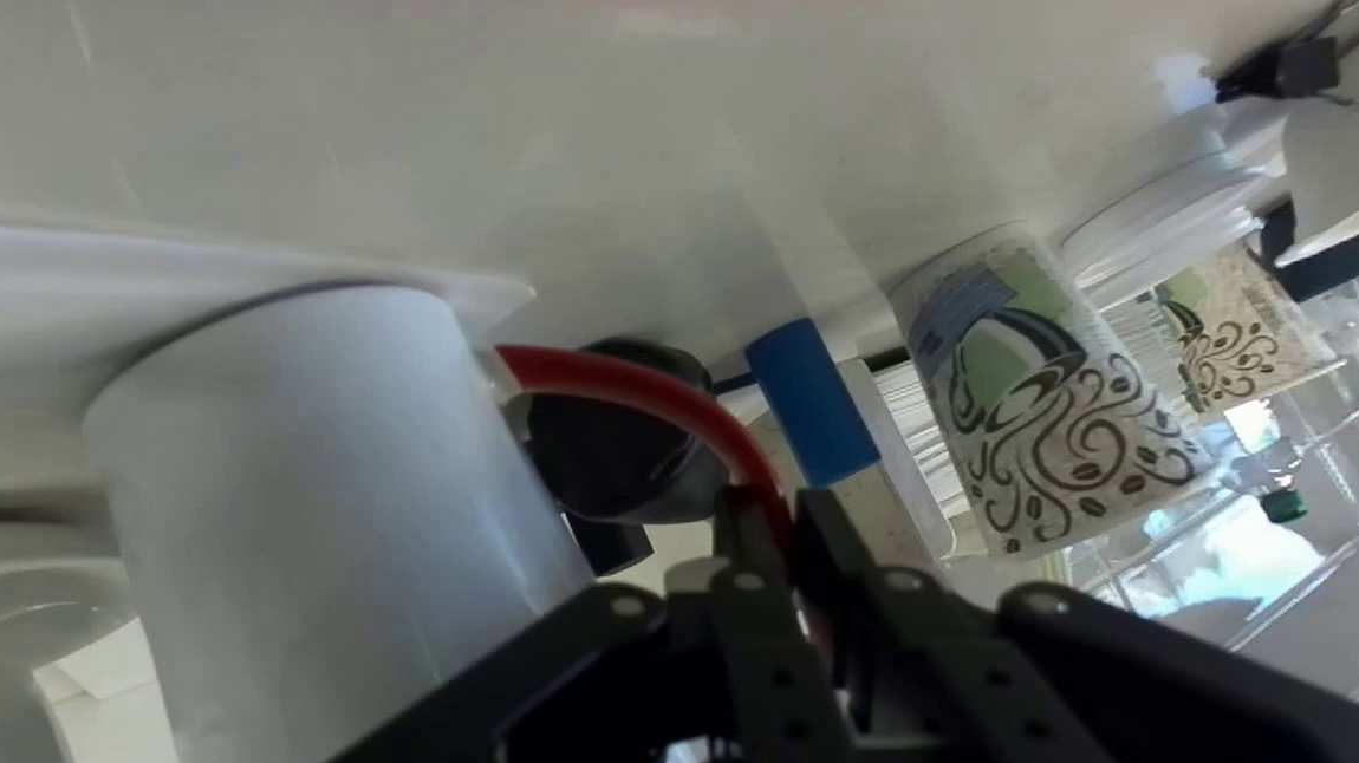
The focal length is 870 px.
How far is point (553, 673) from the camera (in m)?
0.103
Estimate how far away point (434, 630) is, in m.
0.138
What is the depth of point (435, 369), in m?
0.162
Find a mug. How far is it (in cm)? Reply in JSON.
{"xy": [312, 520], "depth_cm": 14.0}
